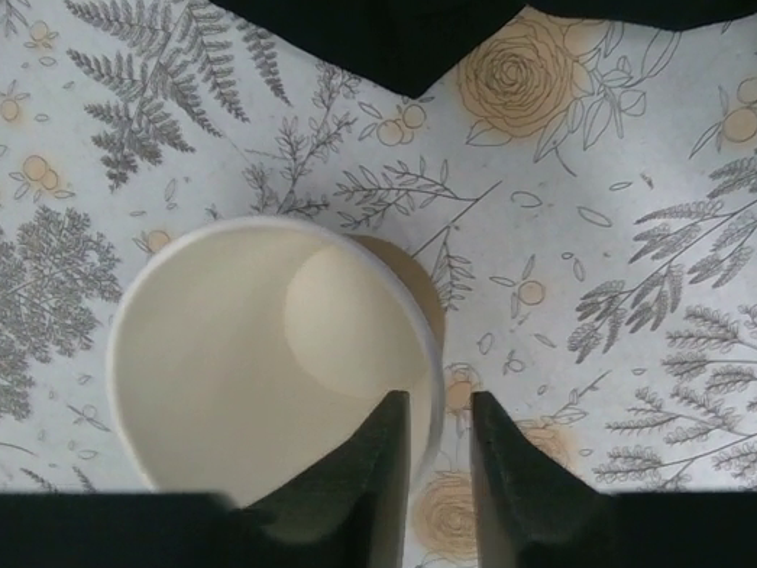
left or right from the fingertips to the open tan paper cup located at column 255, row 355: left
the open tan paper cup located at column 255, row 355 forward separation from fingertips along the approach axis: 4.4 cm
